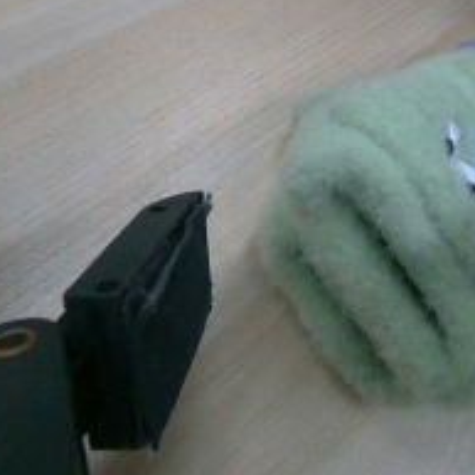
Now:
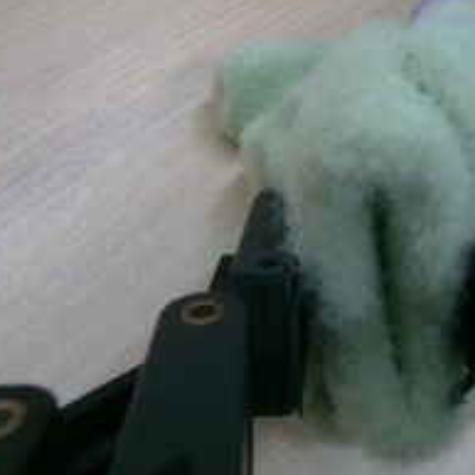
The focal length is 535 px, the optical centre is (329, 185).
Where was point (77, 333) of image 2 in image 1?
hidden
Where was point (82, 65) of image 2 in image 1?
[184, 104]
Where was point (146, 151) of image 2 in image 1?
[234, 174]
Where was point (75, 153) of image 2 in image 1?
[179, 176]
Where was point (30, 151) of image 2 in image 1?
[147, 174]
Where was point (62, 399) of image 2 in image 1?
hidden
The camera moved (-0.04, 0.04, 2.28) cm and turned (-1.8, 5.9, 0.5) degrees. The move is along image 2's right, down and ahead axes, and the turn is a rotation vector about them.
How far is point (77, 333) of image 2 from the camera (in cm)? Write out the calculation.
Match in image 1: hidden, so can't triangulate
Depth ≈ 9.3 cm
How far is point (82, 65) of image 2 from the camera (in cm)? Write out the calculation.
Match in image 1: (184, 104)
Lens distortion: small
Without the rotation = (184, 104) rotated by (1.8, -5.9, -0.5) degrees = (121, 85)
Disparity in x = 121 - 82 = 39 px
Pixels from centre = 121 - 329 = -208 px
Depth = (focal length · move right - pixels from centre · move ahead) / disparity = (535 · (-0.04) - (-208) · 2.28) / 39 = (-21.4 - (-474.24)) / 39 = 452.84 / 39 = 11.6 cm
